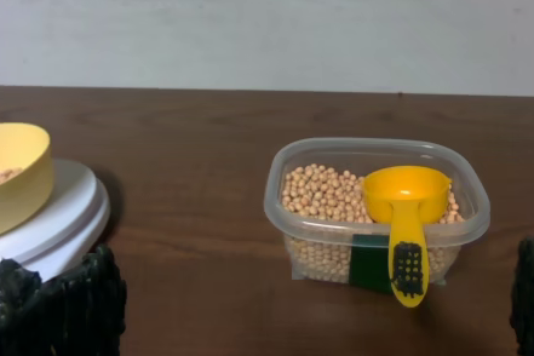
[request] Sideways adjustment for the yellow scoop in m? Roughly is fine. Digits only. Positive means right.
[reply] 0.08
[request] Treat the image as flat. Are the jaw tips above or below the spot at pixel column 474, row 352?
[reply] above
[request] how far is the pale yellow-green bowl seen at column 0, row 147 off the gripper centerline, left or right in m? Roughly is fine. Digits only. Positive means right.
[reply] -0.28
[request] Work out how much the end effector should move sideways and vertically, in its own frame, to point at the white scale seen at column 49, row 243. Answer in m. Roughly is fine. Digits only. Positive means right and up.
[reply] (-0.20, -0.12)
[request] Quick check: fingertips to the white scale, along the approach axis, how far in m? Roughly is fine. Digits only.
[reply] 0.16
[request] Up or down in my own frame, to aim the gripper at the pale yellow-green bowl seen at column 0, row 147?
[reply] down
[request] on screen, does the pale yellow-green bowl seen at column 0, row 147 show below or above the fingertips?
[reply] above
